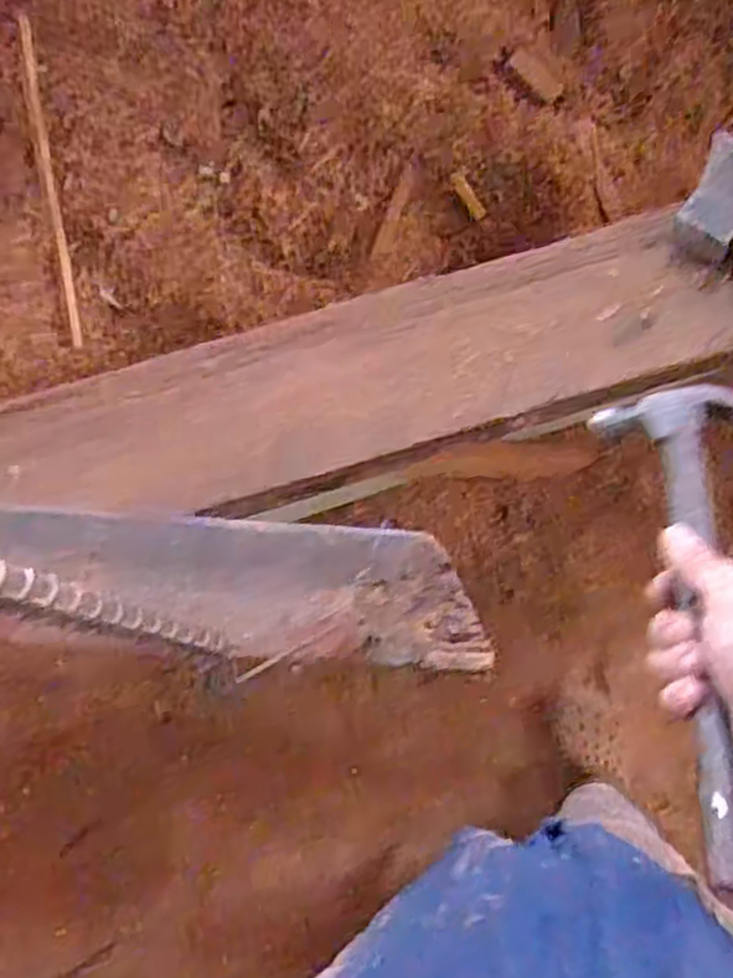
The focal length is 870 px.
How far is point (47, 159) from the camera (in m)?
0.950
